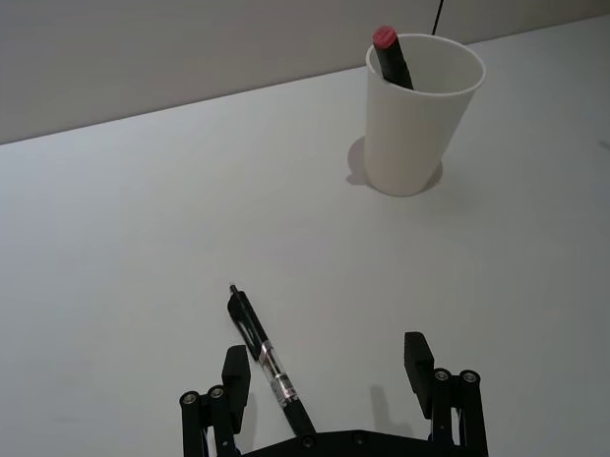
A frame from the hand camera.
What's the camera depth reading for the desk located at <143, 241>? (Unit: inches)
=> about 11.9 inches
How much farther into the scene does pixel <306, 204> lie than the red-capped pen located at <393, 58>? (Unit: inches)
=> about 3.7 inches
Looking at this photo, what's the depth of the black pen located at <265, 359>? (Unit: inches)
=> about 10.1 inches
